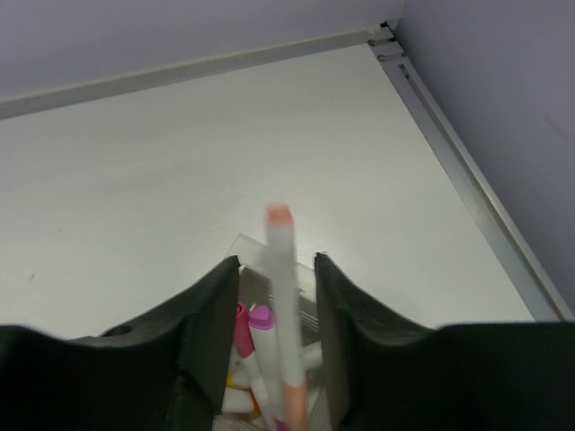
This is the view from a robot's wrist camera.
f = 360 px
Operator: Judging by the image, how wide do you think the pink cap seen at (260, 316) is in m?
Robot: roughly 0.011 meters
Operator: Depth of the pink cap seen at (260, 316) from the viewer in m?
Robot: roughly 0.178 meters
